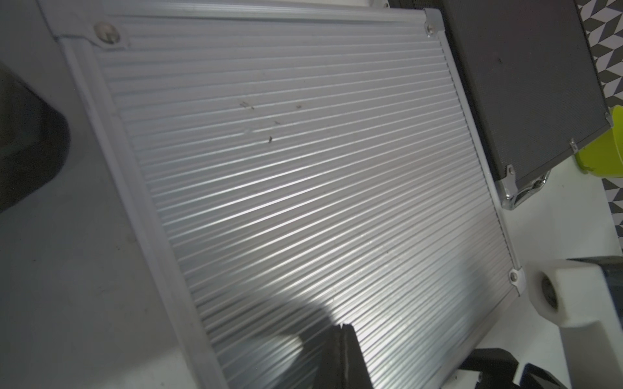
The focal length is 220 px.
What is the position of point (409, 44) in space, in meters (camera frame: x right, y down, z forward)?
(0.059, -0.094, 0.142)

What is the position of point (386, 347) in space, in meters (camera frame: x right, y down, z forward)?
(0.033, 0.068, 0.105)

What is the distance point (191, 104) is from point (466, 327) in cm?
17.7

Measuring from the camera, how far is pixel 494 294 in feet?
0.473

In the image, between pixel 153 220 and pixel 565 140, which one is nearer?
pixel 153 220

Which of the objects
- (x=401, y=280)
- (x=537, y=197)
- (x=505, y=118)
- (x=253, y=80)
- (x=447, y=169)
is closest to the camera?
(x=253, y=80)

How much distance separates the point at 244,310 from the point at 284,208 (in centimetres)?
4.0

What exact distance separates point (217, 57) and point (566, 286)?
0.667 ft

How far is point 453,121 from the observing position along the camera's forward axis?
0.491ft

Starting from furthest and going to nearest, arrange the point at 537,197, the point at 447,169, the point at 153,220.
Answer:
the point at 537,197
the point at 447,169
the point at 153,220

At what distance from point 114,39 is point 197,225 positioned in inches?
2.65

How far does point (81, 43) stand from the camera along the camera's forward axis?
0.073 metres

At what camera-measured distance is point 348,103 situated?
113 mm

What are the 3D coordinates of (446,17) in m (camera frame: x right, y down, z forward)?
(0.098, -0.131, 0.168)

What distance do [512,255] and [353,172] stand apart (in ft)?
0.467

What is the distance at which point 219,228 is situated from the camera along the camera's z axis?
0.266 feet

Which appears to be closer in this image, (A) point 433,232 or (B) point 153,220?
(B) point 153,220

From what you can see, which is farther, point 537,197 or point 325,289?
point 537,197

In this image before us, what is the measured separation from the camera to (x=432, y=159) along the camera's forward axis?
0.135 m

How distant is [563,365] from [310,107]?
0.410 meters

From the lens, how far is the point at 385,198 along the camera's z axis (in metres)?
0.115

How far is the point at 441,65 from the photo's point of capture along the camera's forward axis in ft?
0.499

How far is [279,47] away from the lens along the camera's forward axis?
10.1 cm
